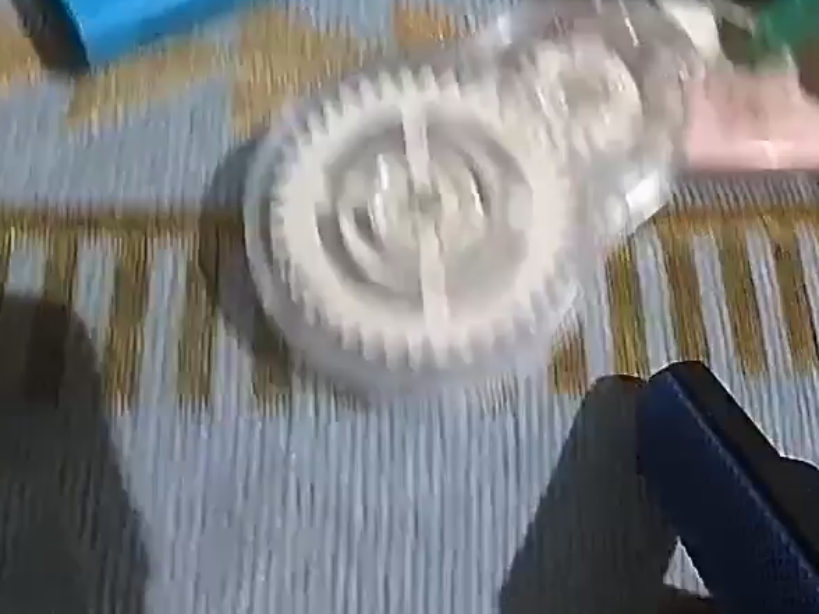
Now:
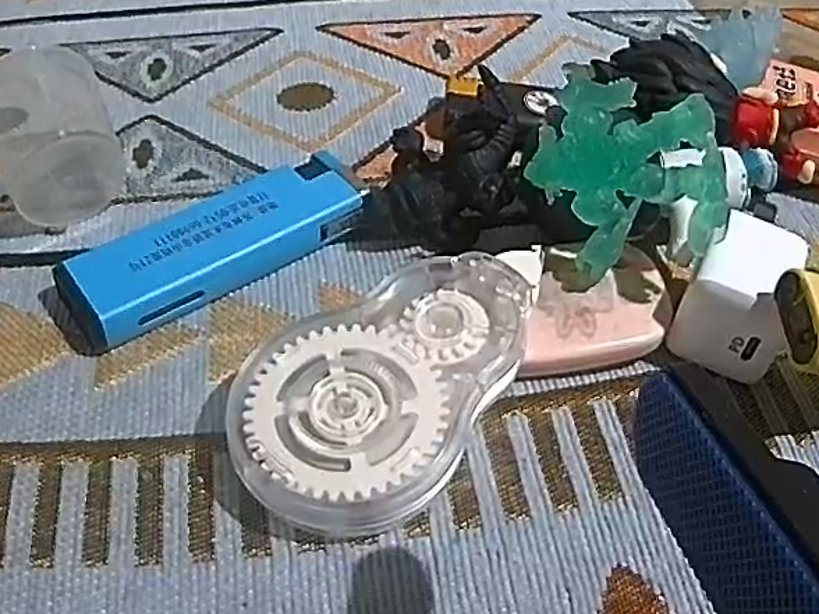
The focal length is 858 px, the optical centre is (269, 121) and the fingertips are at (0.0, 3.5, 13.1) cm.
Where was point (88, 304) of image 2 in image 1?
[69, 6]
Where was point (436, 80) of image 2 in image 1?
out of view
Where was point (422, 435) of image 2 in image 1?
[531, 262]
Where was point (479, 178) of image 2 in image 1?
out of view
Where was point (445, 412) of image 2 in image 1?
[565, 227]
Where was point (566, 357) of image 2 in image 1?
[731, 163]
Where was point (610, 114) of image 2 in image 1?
out of view
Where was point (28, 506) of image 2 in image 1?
out of view
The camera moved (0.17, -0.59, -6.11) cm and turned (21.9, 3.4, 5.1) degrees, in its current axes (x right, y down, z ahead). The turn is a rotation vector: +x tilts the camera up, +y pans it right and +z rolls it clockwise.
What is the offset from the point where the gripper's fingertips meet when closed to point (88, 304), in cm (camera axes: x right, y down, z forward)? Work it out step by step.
In image 1: (69, 6)
Lens distortion: small
Without the rotation = (69, 6) rotated by (-21.9, -3.4, -5.1) degrees = (13, 362)
Parallax in x = 13 - 88 = -75 px
Pixels from centre = 13 - 269 = -256 px
Depth = (focal length * move right - pixels from centre * move ahead) / parallax = (858 * 0.17 - (-256) * (-6.11)) / (-75) = (145.86 - 1564.16) / (-75) = -1418.3 / (-75) = 18.9 cm
Right of the camera ≈ -4.1 cm
Down from the camera ≈ 4.1 cm
From the fingertips = (right, down, depth) - fingertips = (-4.1, 4.1, 18.9) - (0.0, 3.5, 13.1) = (-4.1, 0.6, 5.8) cm
Between the fingers? no
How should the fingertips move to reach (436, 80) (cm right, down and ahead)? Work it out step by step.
In image 1: out of view, so can't triangulate
Estimated depth ≈ 28.2 cm
Right of the camera = (x - centre x) * depth / focal length = (436 - 269) * 28.2 / 858 = 5.5 cm
Down from the camera = (y - centre y) * depth / focal length = (80 - 121) * 28.2 / 858 = -1.3 cm
From the fingertips = (right, down, depth) - fingertips = (5.5, -1.3, 28.2) - (0.0, 3.5, 13.1) = (5.5, -4.8, 15.1) cm
Between the fingers? no
